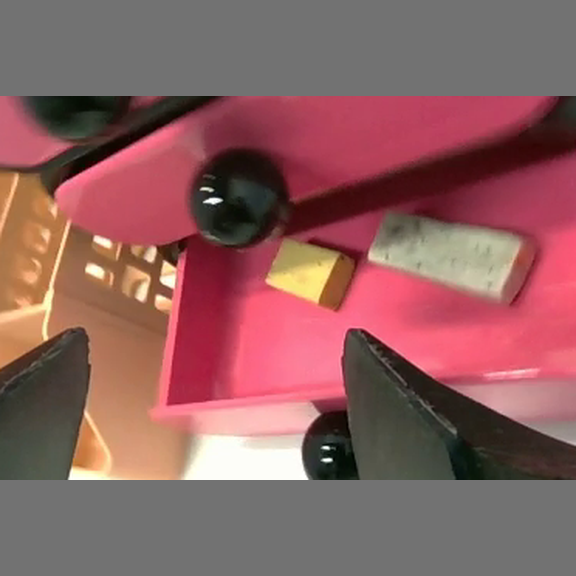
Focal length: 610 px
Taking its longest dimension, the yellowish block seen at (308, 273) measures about 1.3 in.
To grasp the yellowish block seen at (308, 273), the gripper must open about 0.9 in.
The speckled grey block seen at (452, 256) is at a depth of 8.0 in.
